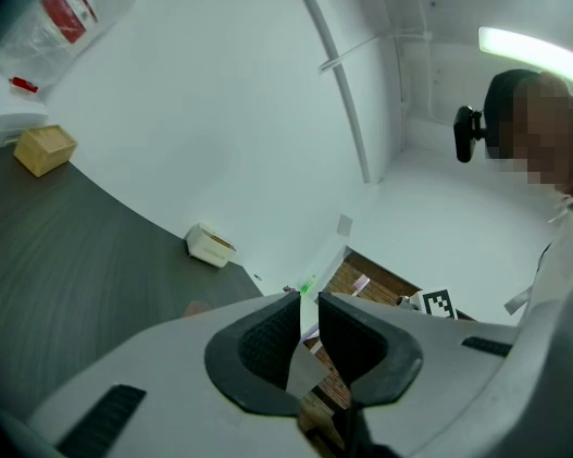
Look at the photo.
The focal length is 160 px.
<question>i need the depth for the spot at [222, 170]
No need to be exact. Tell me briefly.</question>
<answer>Close to 72 centimeters.</answer>
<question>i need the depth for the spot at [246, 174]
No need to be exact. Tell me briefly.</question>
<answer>Close to 80 centimeters.</answer>
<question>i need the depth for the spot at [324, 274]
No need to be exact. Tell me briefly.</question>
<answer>Close to 161 centimeters.</answer>
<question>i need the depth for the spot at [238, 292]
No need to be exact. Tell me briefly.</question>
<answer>Close to 74 centimeters.</answer>
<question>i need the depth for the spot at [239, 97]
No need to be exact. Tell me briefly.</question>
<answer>Close to 58 centimeters.</answer>
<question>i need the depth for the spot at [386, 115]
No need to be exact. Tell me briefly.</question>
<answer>Close to 121 centimeters.</answer>
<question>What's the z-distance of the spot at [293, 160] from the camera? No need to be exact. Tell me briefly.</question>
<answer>93 centimeters from the camera.</answer>
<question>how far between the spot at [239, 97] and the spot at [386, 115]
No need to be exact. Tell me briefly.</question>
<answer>About 144 centimeters, straight-line.</answer>
